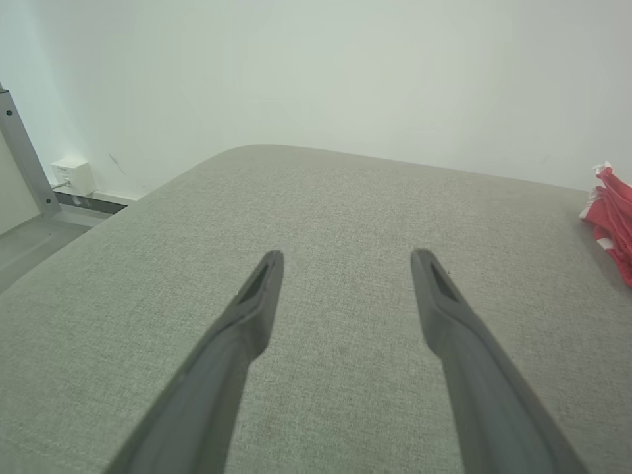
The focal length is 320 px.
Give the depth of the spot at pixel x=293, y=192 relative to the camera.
about 38.7 centimetres
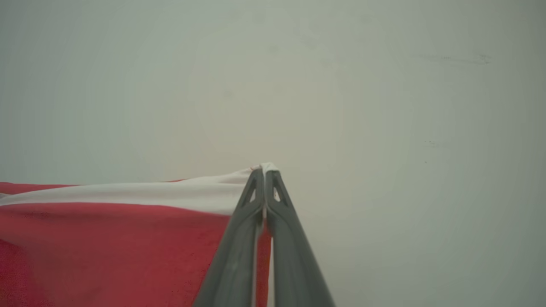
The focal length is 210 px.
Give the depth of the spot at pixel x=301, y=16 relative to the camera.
about 32.3 centimetres
